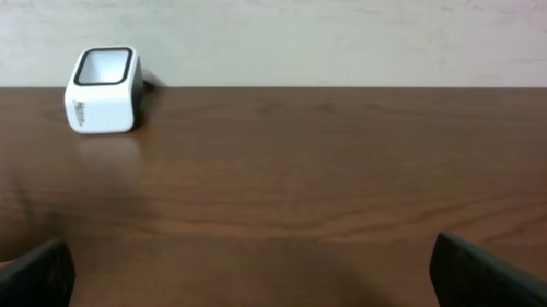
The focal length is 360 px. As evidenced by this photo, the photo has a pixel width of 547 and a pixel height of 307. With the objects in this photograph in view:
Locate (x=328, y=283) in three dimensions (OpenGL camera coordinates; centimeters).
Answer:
(4.2, -10.1, -28.2)

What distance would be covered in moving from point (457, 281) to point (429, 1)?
0.559 meters

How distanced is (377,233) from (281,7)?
0.372 m

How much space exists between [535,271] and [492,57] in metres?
0.415

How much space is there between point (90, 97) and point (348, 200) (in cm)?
33.7

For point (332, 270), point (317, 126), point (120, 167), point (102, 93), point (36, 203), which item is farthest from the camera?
point (317, 126)

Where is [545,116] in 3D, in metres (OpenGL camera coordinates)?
(0.384, 0.053, -0.528)

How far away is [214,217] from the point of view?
0.339 meters

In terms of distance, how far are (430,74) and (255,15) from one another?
30.7cm

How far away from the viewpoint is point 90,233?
0.316m

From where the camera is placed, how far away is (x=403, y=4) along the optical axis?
54.5 centimetres

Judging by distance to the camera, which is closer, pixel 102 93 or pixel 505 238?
pixel 505 238

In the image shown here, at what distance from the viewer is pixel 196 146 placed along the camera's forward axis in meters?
0.441

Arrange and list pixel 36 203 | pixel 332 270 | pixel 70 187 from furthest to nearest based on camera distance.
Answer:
pixel 70 187 > pixel 36 203 > pixel 332 270

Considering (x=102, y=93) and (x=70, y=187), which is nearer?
(x=70, y=187)

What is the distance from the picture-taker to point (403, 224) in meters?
0.338

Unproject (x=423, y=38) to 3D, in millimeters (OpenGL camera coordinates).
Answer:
(238, 183, -575)

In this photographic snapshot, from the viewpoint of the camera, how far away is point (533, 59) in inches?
23.62

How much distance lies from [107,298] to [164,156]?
19.3 centimetres

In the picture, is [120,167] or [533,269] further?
[120,167]

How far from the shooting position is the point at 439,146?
45.1cm

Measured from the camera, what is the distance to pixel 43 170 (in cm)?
39.2

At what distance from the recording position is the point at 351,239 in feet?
1.051
